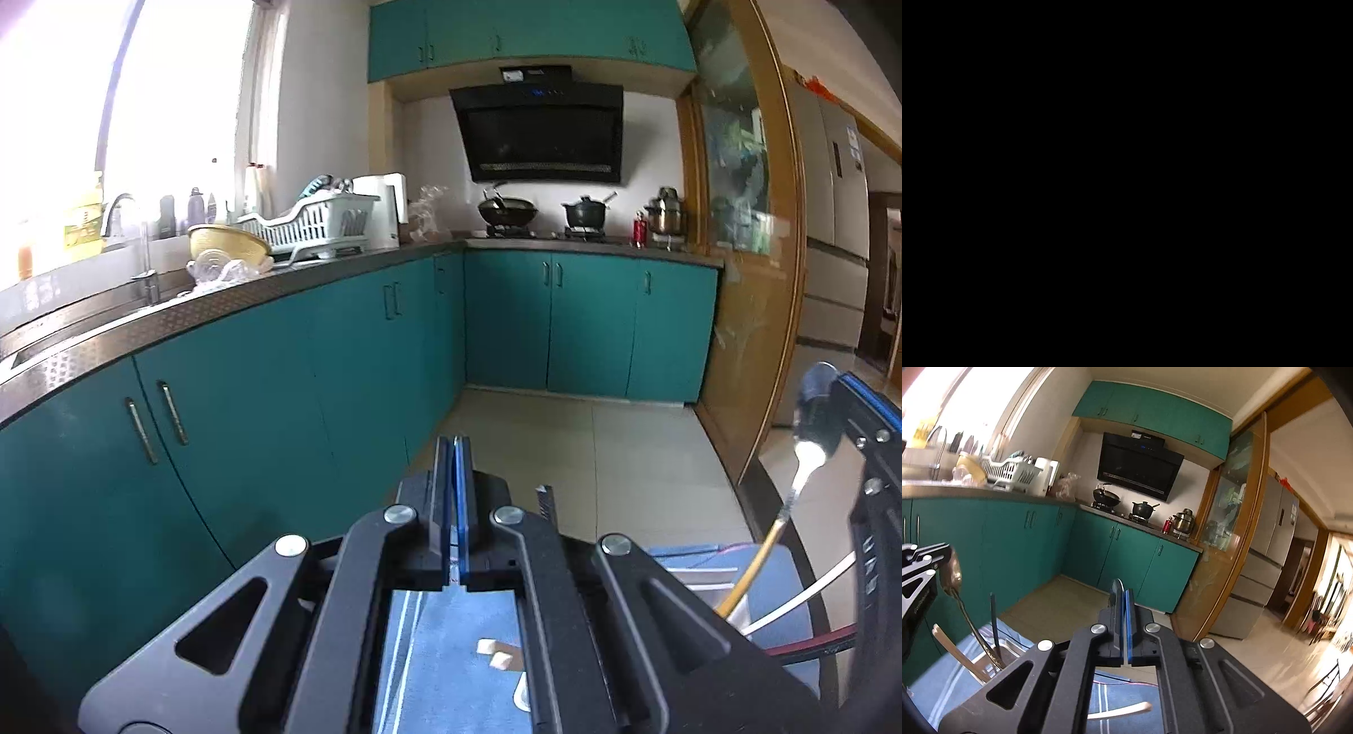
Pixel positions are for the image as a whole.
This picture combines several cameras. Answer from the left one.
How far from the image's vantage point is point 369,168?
1.710m

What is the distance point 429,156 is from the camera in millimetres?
1964

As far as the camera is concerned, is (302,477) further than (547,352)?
No

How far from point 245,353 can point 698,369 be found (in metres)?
1.886

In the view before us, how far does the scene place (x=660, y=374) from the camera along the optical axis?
1.541 m

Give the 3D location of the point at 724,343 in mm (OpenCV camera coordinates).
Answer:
(1285, -72, 1254)

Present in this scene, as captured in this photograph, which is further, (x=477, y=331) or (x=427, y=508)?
(x=477, y=331)

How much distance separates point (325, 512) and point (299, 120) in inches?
59.37

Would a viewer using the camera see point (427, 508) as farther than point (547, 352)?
No

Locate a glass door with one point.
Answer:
(739,283)

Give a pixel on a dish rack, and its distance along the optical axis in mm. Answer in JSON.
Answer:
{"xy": [316, 221], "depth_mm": 827}

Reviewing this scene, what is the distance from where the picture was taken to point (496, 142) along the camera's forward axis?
1.670 m

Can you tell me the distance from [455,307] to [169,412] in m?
1.319

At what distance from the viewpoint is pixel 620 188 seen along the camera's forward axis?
5.647 ft

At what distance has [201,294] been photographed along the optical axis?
1.341 ft

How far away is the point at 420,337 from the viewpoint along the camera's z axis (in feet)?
4.044

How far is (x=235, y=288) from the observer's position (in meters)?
0.465

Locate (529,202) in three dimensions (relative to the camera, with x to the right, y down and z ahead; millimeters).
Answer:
(425, -842, 1703)

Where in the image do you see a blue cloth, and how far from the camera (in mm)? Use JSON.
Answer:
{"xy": [452, 650], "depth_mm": 252}

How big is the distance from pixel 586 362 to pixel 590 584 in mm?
1715
